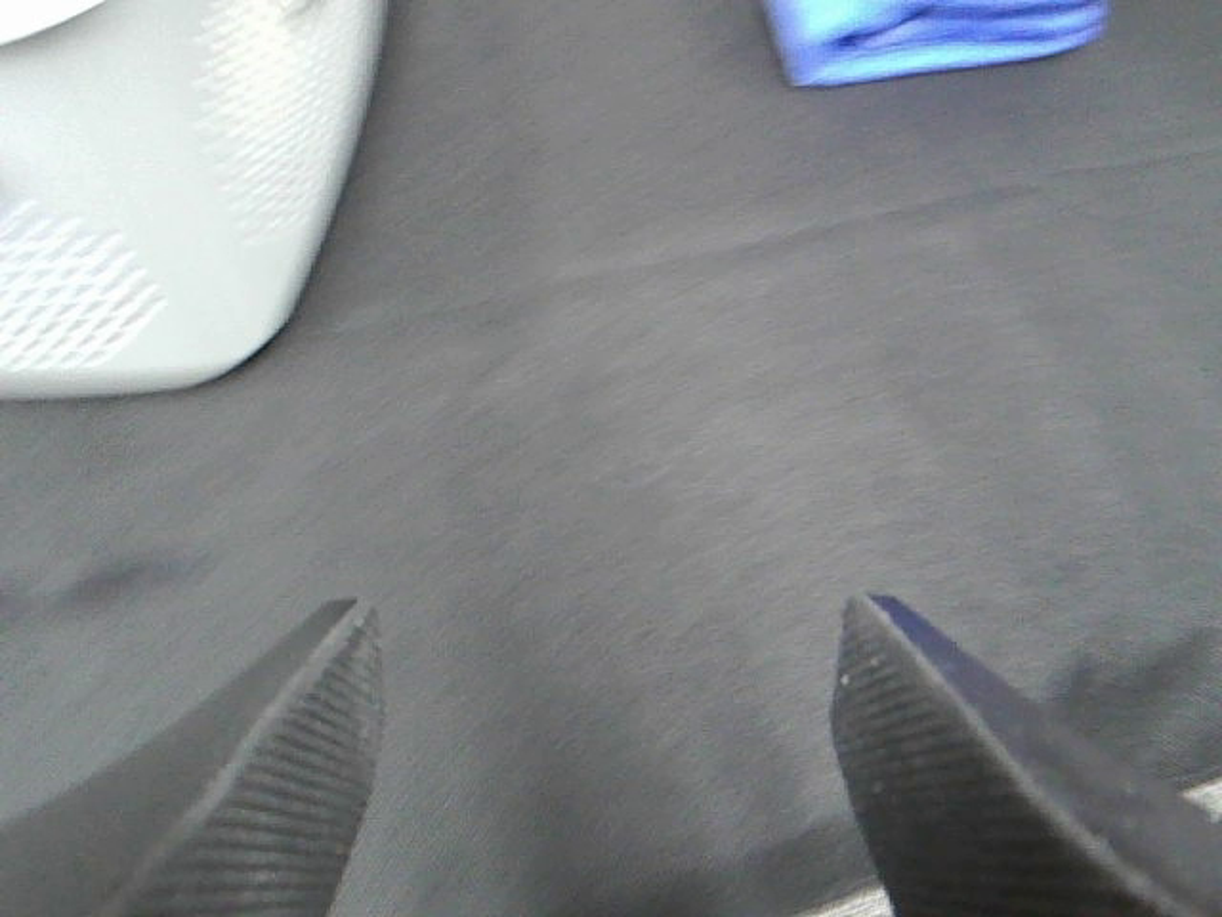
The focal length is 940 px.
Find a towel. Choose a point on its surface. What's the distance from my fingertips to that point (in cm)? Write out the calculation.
Where the fingertips would meet: pixel (607, 664), depth ≈ 12.1 cm
Towel: pixel (936, 39), depth ≈ 51.5 cm
Forward = object depth − fingertip depth = 51.5 − 12.1 = 39.4 cm
Right of the fingertips ≈ 17.8 cm
Down from the fingertips ≈ -23.6 cm
Straight-line distance = √(forward² + right² + down²) = √(39.4² + 17.8² + (-23.6)²) = 49.3 cm
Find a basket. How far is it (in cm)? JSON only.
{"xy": [174, 191], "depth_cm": 33.3}
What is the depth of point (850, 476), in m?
0.401
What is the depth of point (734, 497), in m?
0.395
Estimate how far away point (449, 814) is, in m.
0.329
